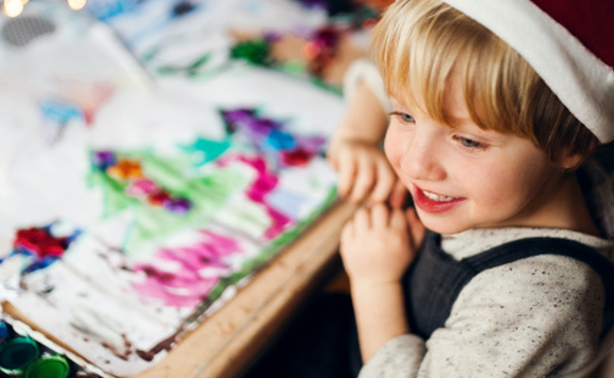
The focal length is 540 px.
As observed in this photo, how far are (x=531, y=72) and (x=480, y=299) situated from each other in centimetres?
22

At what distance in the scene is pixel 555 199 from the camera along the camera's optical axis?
0.59m

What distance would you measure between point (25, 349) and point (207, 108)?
1.49ft

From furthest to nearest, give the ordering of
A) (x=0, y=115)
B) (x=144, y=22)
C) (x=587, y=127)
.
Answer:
1. (x=144, y=22)
2. (x=0, y=115)
3. (x=587, y=127)

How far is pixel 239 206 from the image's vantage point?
714 mm

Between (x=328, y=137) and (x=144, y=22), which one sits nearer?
(x=328, y=137)

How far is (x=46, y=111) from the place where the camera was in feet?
2.72

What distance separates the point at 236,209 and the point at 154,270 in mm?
135

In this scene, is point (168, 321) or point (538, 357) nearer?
point (538, 357)

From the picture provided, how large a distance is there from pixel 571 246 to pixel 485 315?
0.12 meters

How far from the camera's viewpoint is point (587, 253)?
53cm

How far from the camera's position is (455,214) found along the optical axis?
1.80ft

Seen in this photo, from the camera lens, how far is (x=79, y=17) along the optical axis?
40.9 inches

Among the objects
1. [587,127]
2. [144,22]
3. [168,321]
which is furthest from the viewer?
[144,22]

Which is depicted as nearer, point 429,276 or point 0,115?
point 429,276

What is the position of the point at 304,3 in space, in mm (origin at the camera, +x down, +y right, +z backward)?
(-391, -6, -1155)

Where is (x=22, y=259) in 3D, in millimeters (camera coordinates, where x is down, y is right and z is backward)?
(81, -325, -621)

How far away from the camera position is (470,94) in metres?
0.46

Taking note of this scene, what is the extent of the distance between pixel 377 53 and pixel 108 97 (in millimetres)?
501

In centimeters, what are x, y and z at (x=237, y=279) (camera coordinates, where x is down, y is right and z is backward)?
(10, -8, -62)

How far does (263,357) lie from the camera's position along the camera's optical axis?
2.61 feet

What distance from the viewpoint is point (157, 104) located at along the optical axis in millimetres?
860

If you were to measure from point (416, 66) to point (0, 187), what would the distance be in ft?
1.82
